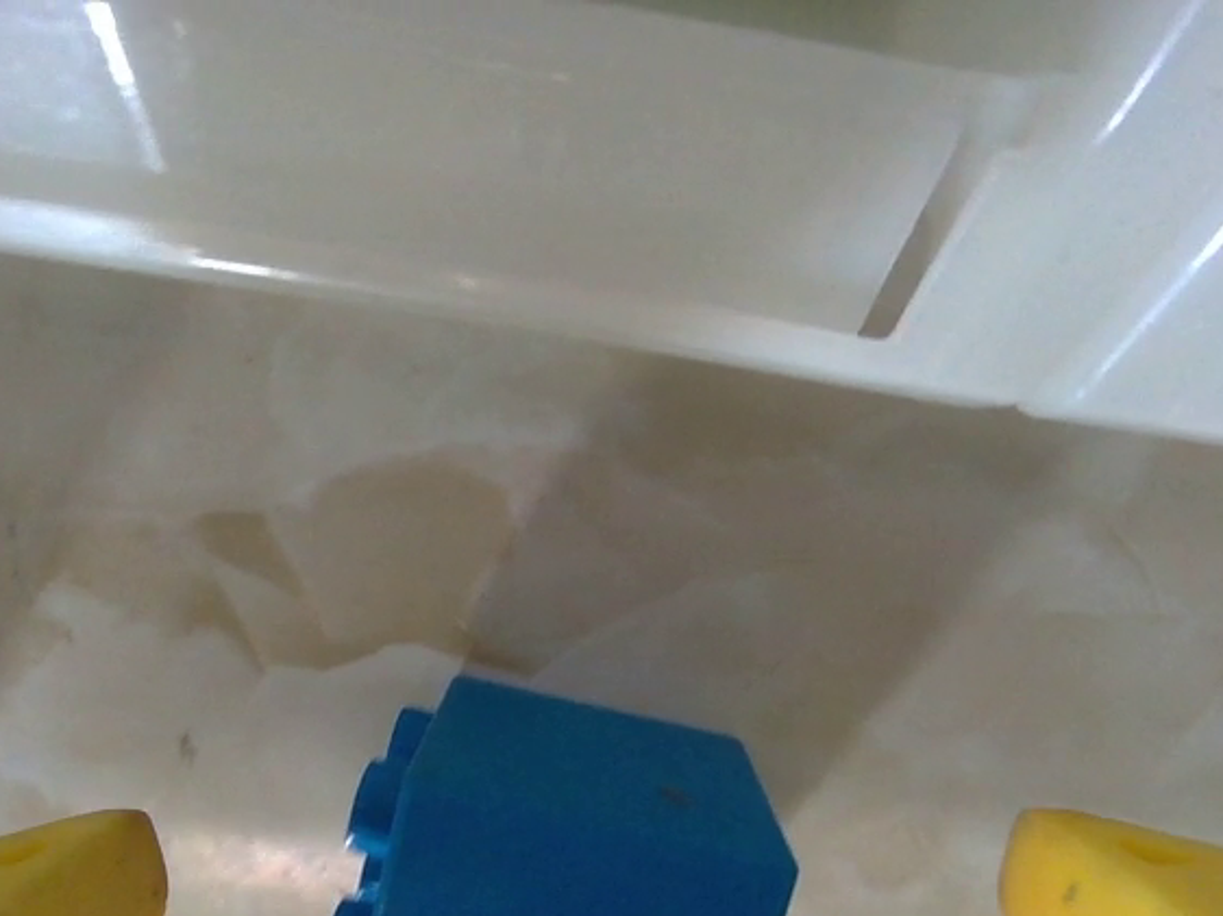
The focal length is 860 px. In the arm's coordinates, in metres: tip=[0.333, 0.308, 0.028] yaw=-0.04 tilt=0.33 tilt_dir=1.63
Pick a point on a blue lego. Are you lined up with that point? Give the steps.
Blue lego: pixel (556, 882)
Spot straight below the gripper: (584, 854)
Offset right in the image ≈ -0.002 m
Offset up in the image ≈ 0.004 m
Image right, in the arm's axes = (cos(yaw), sin(yaw)) = (cos(-0.04), sin(-0.04)) = (0.999, -0.040)
Image up, in the arm's axes = (-sin(yaw), cos(yaw)) = (0.040, 0.999)
Move = offset right × image right + offset up × image up = -0.002 × (0.999, -0.040) + 0.004 × (0.040, 0.999) = (-0.002, 0.004) m
Goal = tip + move = (0.333, 0.308) + (-0.002, 0.004) = (0.331, 0.312) m
Length of the move = √((-0.002)² + 0.004²) = 0.004 m
Lined up (within 0.02 m)? 0.004 < 0.02, so yes
